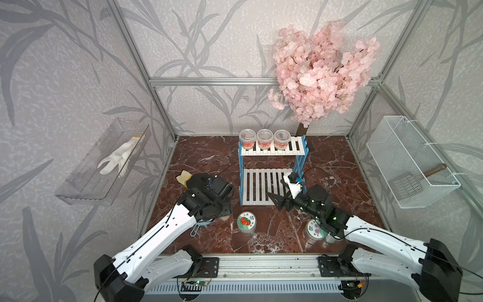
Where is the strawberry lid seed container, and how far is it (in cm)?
(246, 222), 78.9 cm
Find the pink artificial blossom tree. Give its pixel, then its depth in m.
(315, 76), 0.650 m
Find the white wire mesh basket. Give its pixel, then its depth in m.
(411, 176), 0.731 m
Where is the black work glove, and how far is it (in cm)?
(184, 176), 102.0 cm
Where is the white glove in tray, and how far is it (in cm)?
(121, 156), 64.8 cm
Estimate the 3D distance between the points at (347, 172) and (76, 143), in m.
1.197
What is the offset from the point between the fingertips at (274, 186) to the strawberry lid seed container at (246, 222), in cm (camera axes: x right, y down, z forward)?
-11.4, 15.9, 4.0
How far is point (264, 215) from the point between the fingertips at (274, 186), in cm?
22.5
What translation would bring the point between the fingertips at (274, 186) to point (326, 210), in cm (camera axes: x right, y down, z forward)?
14.1, 4.2, -17.5
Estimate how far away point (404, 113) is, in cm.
79.9
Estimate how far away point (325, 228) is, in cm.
58.5
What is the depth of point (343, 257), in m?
0.658
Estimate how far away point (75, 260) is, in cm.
59.1
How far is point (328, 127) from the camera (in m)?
1.240
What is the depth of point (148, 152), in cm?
100.2
